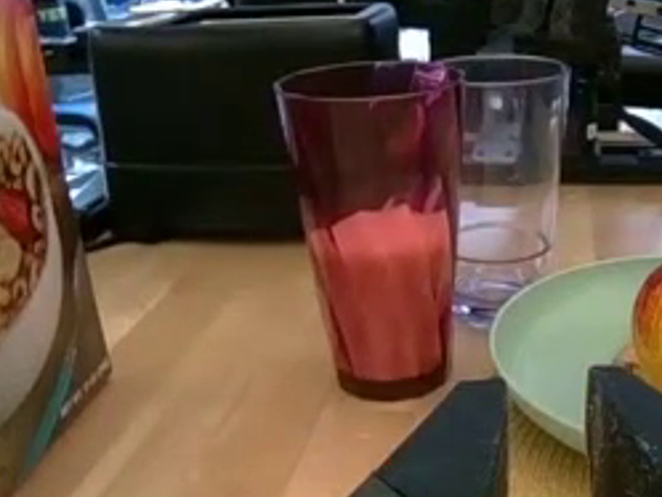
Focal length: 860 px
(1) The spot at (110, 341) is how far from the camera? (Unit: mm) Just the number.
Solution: 531
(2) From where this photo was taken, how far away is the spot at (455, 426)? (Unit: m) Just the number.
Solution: 0.085
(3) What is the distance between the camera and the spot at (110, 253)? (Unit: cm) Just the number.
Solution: 66.8
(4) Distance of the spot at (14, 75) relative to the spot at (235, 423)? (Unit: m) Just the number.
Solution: 0.188
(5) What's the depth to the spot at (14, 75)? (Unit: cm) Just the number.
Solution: 39.9
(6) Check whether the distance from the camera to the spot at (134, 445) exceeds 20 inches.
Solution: nope
